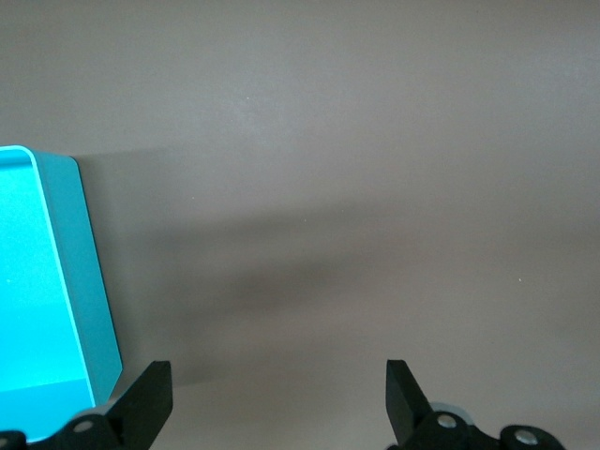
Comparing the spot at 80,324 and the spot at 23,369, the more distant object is the spot at 23,369.
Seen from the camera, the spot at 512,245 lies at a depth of 52.0 cm.
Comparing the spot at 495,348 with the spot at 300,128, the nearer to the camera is the spot at 300,128.
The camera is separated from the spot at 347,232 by 49.2 cm.
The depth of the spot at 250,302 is 50.2 cm.
